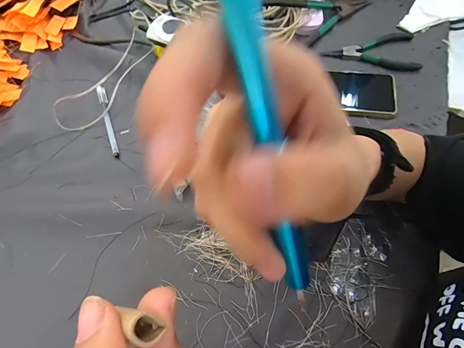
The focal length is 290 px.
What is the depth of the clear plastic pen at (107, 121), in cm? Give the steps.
Opposite edges: (99, 85), (118, 158)
Physical size across the line of sight ≈ 11.3 cm
Size in pixels = sqrt((118 - 99)^2 + (158 - 85)^2) = 75 px
Depth = focal length * physical size / size in pixels = 290 * 11.3 / 75 = 43.7 cm
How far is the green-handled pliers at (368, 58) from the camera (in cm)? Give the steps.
Opposite edges: (320, 53), (422, 67)
Physical size across the line of sight ≈ 16.3 cm
Size in pixels = sqrt((422 - 320)^2 + (67 - 53)^2) = 103 px
Depth = focal length * physical size / size in pixels = 290 * 16.3 / 103 = 45.9 cm
